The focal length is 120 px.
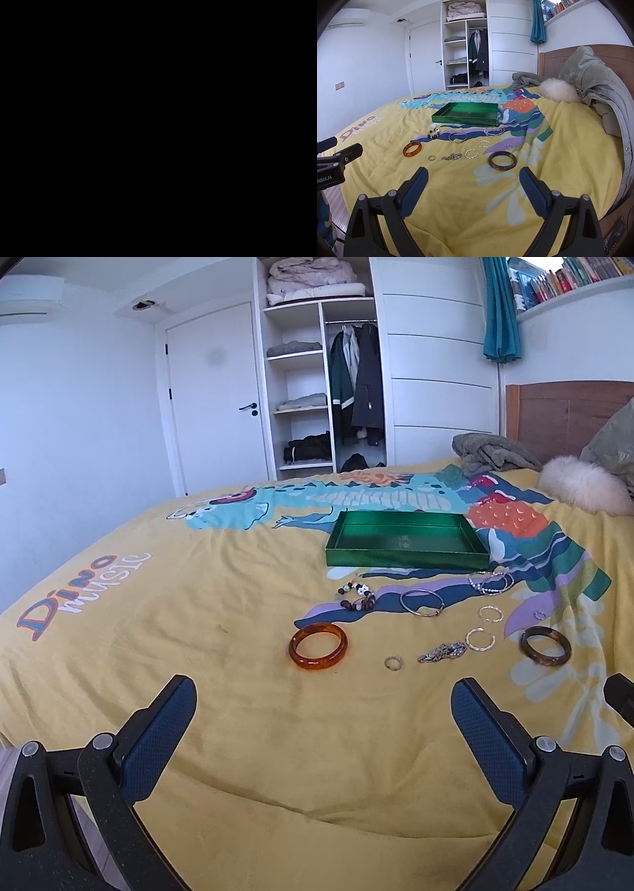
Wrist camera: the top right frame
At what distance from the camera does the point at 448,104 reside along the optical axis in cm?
72.1

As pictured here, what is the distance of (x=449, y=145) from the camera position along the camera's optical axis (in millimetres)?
407

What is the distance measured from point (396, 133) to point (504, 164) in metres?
0.48

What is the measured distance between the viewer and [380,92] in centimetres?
167.8

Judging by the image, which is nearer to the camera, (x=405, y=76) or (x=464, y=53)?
(x=464, y=53)

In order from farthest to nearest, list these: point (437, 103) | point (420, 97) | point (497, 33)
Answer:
1. point (497, 33)
2. point (420, 97)
3. point (437, 103)

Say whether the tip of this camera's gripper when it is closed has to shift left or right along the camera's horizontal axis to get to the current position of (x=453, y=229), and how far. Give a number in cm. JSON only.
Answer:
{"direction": "left", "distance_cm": 3.9}

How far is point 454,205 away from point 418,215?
3.38 inches

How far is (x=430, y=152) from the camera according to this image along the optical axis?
37.6 cm

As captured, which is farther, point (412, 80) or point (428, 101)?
point (412, 80)

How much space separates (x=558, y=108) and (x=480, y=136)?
316mm

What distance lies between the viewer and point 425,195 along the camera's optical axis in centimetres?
24.2

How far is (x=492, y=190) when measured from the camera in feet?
0.80

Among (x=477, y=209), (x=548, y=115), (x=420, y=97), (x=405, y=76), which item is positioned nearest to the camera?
(x=477, y=209)

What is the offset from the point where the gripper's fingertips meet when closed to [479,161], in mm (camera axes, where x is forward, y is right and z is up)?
(196, 13, -42)

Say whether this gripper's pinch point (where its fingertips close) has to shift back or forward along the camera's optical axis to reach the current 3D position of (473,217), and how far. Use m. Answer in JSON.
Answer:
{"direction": "forward", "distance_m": 0.068}

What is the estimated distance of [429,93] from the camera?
1305mm

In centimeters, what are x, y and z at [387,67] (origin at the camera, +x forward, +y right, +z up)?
(167.1, -170.3, 129.1)

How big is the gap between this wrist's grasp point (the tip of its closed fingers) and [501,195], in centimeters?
15.0

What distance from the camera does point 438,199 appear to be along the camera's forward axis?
23.3cm

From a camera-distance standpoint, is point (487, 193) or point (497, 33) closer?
point (487, 193)

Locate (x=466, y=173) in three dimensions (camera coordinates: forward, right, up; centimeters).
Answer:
(29.0, -1.8, -10.2)

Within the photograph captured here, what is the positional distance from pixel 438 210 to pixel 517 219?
161mm

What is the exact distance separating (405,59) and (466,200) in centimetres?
306.4

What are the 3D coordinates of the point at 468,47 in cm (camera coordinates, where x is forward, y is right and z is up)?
(153.9, -8.1, 133.3)

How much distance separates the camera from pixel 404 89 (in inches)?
91.29

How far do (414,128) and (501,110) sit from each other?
0.43m
